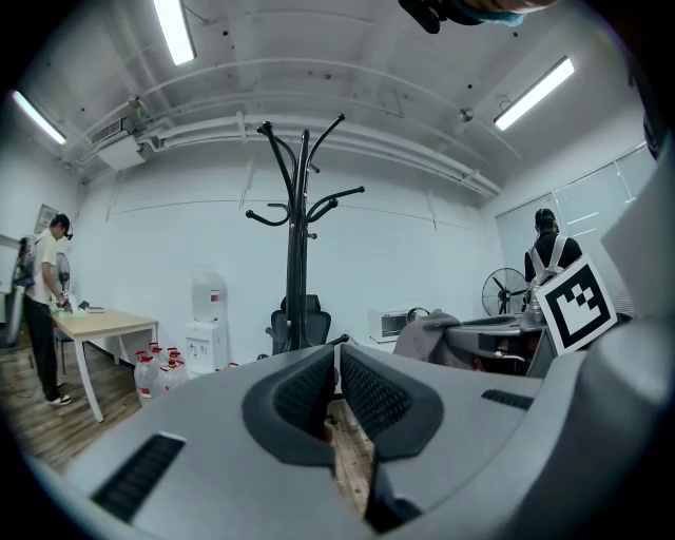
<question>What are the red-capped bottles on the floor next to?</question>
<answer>They are next to the white water dispenser, near the wooden table.</answer>
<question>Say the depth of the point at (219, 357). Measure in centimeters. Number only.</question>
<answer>116</answer>
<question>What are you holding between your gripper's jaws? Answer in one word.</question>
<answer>Nothing</answer>
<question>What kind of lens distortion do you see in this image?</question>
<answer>The image has a strong wide-angle fisheye distortion with dark, rounded corners.</answer>
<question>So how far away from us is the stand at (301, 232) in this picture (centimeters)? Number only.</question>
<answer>42</answer>
